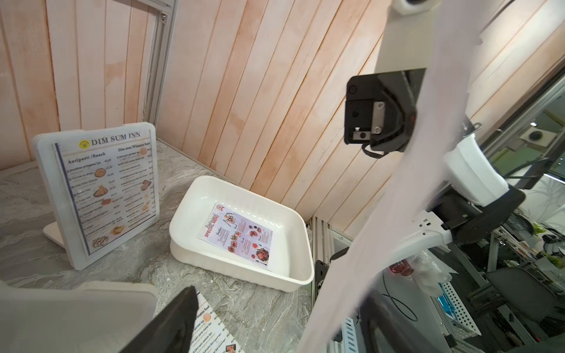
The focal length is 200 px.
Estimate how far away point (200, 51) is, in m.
0.628
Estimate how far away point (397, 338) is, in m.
0.064
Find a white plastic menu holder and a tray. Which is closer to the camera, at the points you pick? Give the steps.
White plastic menu holder: pixel (97, 166), depth ≈ 30.4 cm
Tray: pixel (291, 266), depth ≈ 55.6 cm
Compare the depths: 30.4 < 55.6
Closer to the camera: white plastic menu holder
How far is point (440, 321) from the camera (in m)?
0.699
